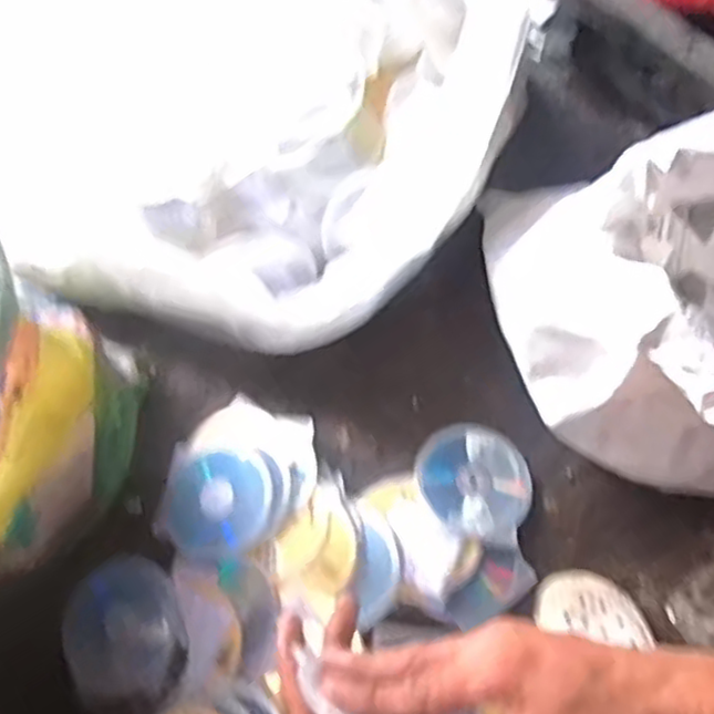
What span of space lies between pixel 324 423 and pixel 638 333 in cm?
36.8

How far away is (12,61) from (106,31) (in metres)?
0.100

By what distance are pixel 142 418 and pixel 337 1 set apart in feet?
1.627

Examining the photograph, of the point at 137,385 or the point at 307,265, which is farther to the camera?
the point at 137,385

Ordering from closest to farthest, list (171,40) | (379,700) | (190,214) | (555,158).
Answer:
1. (379,700)
2. (190,214)
3. (171,40)
4. (555,158)

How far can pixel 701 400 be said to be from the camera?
1.947ft

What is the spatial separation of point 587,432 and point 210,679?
43.0 centimetres

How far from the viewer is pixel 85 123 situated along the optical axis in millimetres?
841

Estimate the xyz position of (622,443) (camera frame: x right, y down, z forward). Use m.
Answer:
(0.256, 0.083, 0.752)

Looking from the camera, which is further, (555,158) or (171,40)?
(555,158)

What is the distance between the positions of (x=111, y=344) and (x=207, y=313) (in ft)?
0.868

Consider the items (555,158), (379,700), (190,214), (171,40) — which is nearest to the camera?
(379,700)

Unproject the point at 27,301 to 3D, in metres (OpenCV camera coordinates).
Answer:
(-0.296, -0.050, 0.709)

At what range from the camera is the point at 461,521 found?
80.3 centimetres

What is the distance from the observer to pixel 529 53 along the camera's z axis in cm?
98.6

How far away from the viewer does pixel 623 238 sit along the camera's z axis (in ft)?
2.010

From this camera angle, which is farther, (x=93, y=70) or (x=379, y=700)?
(x=93, y=70)

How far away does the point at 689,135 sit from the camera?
2.162ft

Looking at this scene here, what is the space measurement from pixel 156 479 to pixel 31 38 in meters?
0.476

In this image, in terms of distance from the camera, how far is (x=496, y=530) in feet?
2.637

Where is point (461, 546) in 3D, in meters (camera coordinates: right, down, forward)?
(0.106, 0.192, 0.797)

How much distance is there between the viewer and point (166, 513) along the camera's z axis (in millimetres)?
827

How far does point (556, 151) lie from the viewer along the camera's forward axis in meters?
1.046
